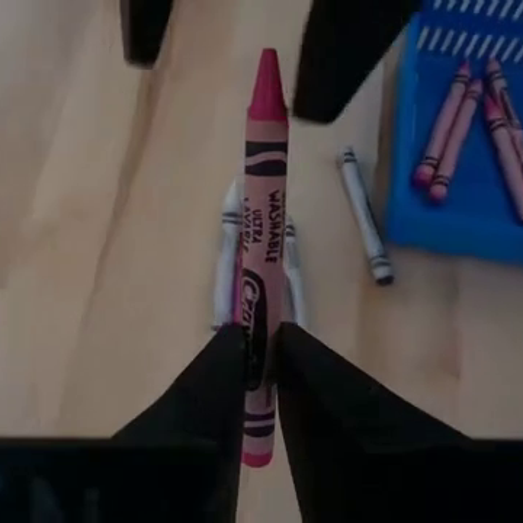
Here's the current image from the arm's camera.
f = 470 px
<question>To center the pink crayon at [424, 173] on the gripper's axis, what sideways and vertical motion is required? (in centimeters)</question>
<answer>10 centimeters right, 2 centimeters up</answer>
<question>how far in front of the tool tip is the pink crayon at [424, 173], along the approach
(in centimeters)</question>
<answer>15 centimeters</answer>
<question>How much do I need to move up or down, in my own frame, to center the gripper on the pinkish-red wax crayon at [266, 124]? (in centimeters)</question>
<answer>5 centimeters up</answer>
